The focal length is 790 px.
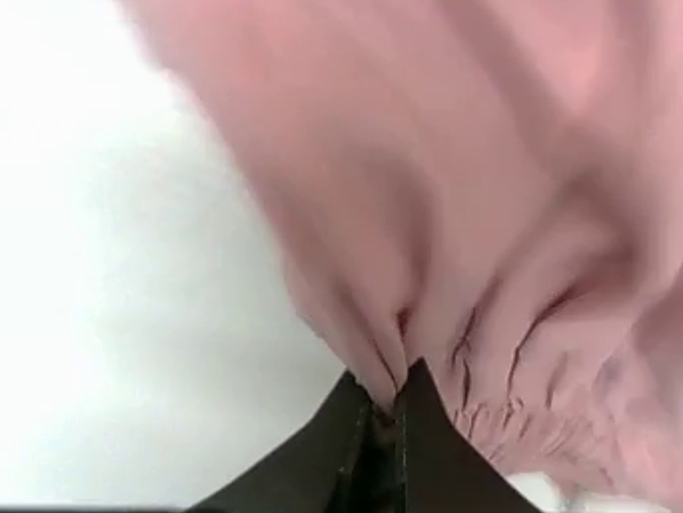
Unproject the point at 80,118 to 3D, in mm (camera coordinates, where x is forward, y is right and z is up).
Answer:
(237, -75, 40)

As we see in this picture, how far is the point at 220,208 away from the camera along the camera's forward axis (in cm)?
24.2

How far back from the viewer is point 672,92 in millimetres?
202

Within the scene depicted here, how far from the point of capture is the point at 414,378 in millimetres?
133

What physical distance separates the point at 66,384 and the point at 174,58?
0.373ft

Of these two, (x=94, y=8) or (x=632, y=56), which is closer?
(x=632, y=56)

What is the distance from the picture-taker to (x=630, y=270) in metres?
0.212

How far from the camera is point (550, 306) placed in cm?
20.7

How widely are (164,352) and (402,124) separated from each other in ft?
0.364

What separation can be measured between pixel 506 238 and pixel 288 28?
7.9 cm

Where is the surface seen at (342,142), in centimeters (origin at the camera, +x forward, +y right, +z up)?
(21.0, 0.1, 3.0)

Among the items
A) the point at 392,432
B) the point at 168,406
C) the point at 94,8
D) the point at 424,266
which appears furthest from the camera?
the point at 168,406

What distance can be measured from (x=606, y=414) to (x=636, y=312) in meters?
0.033

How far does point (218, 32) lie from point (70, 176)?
0.218 feet

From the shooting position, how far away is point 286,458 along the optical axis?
9.7 centimetres

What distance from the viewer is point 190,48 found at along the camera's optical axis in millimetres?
220

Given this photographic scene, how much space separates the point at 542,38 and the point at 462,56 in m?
0.021

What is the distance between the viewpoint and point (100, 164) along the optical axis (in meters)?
0.241

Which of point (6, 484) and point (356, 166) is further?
point (6, 484)

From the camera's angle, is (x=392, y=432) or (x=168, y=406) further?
(x=168, y=406)

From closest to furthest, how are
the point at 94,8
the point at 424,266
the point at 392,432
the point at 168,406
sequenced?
1. the point at 392,432
2. the point at 424,266
3. the point at 94,8
4. the point at 168,406

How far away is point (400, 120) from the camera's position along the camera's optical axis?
20.7cm

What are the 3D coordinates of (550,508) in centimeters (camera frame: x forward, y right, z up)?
(25.1, 6.9, -8.4)
